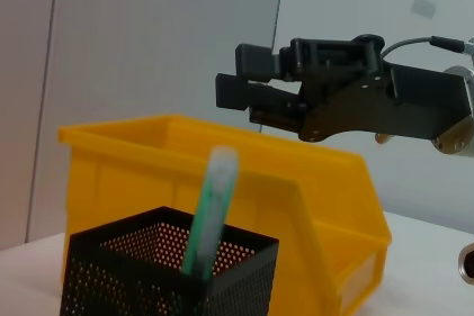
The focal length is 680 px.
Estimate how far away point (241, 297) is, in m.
0.314
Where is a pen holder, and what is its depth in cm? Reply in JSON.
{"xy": [130, 305], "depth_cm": 29.4}
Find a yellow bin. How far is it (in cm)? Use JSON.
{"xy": [150, 173], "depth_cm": 46.4}
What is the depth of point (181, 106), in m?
0.769
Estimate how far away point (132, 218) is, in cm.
34.5
